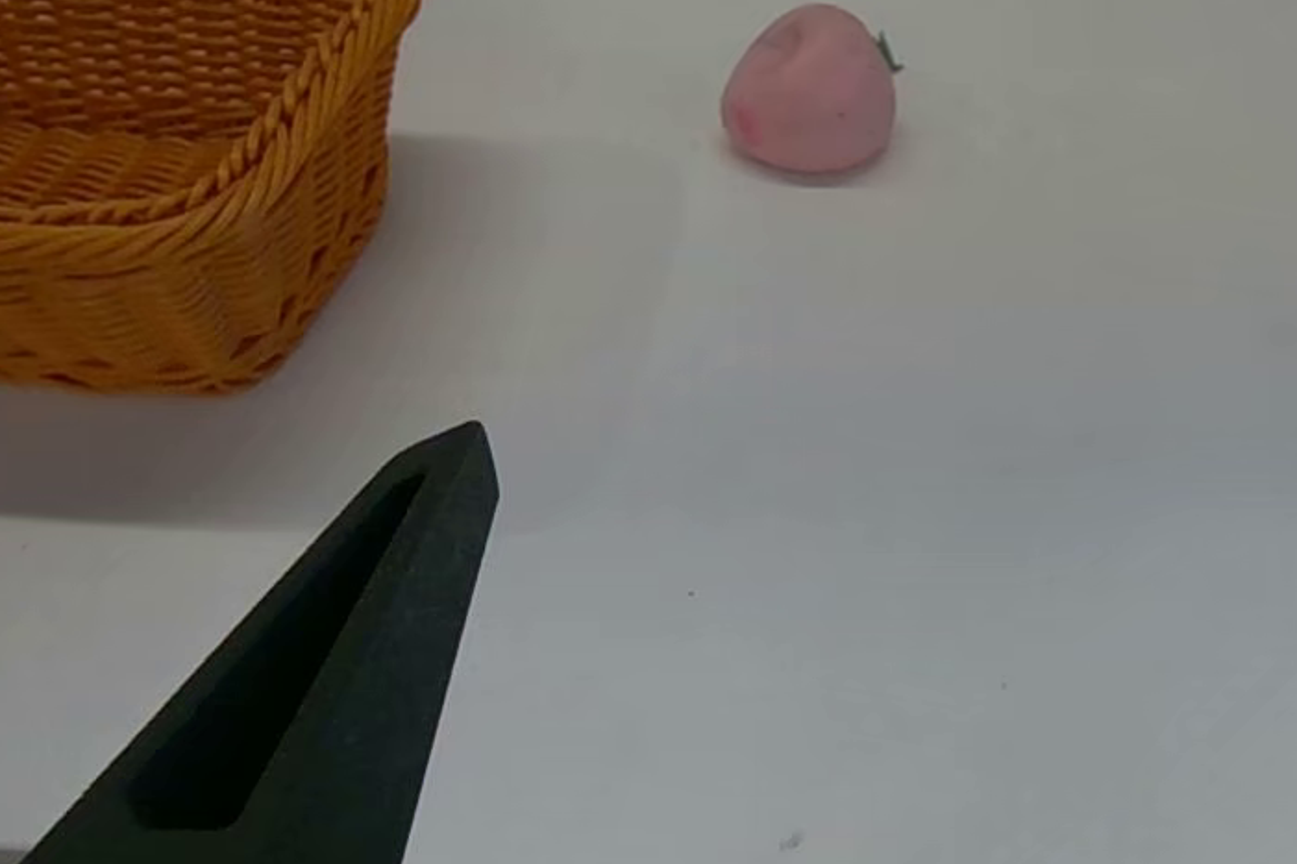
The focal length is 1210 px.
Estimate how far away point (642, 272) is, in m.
0.373
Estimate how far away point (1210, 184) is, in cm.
42.1
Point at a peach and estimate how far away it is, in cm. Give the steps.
Position in the image: (809, 87)
Endpoints: (806, 180), (812, 4)
Apparent span = sqrt((812 - 806)^2 + (180 - 4)^2) = 176 px
Real span: about 6.0 cm
Depth = focal length * real span / apparent span = 1210 * 6.0 / 176 = 41.2 cm
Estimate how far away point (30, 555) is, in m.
0.291
